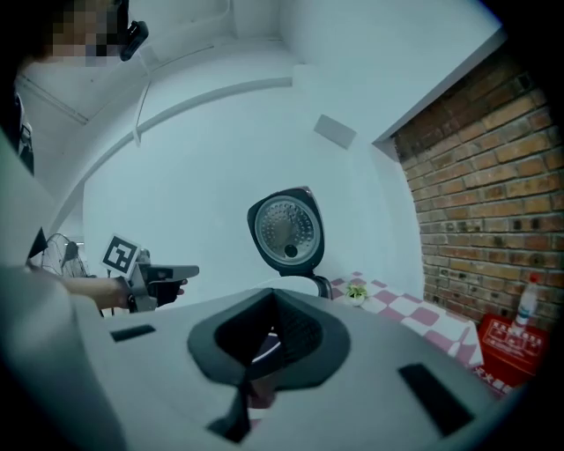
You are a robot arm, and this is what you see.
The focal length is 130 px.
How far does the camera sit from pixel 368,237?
67.7 cm
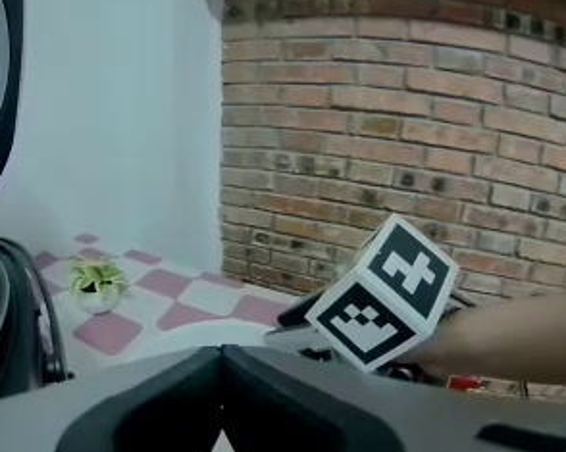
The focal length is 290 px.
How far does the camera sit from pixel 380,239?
20.0 cm
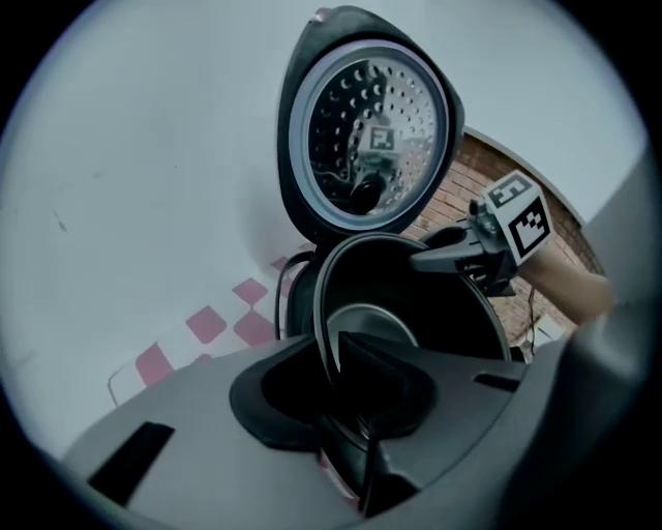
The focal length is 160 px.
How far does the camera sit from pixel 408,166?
18.6 cm
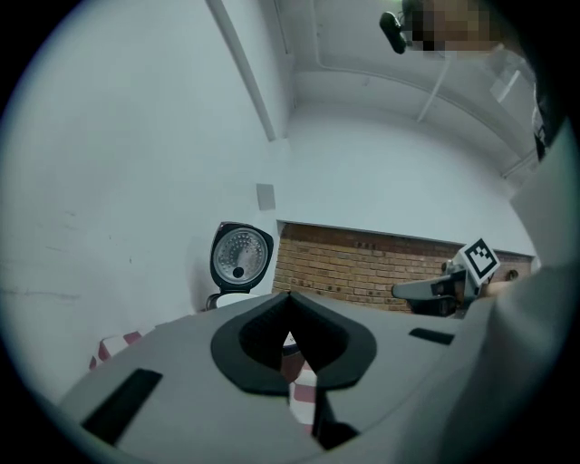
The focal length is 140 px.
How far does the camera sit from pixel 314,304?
8.5 cm
